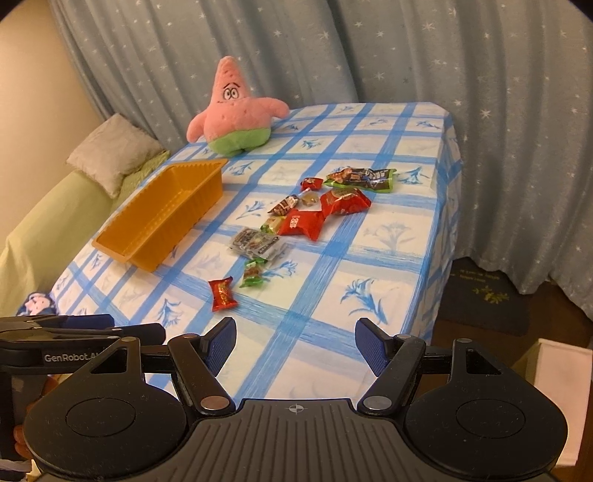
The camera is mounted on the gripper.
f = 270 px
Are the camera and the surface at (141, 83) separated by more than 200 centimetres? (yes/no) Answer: no
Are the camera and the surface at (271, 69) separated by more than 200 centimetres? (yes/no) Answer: no
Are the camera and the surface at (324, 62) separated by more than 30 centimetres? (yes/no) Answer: yes
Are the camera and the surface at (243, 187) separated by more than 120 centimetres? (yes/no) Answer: no
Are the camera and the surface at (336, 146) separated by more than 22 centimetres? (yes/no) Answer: yes
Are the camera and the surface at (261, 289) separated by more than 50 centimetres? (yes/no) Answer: no
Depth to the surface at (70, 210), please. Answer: The camera's distance to the surface at (70, 210) comes out to 108 centimetres.
